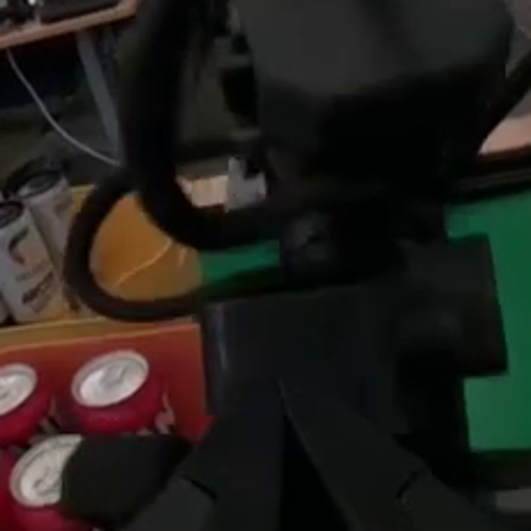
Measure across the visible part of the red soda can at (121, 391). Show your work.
Physical span ≈ 6.3 cm
Endpoints: (72, 391), (165, 391)
Span in pixels = 165 - 72 = 93 px
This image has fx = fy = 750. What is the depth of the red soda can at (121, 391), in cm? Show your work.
Depth = focal length · physical span / span in pixels = 750 · 6.3 / 93 = 50.8 cm
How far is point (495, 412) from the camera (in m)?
0.562
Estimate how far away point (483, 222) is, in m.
0.762
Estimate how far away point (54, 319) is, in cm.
74.4
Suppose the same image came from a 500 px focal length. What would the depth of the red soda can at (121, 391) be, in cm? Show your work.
Depth = focal length · physical span / span in pixels = 500 · 6.3 / 93 = 33.9 cm
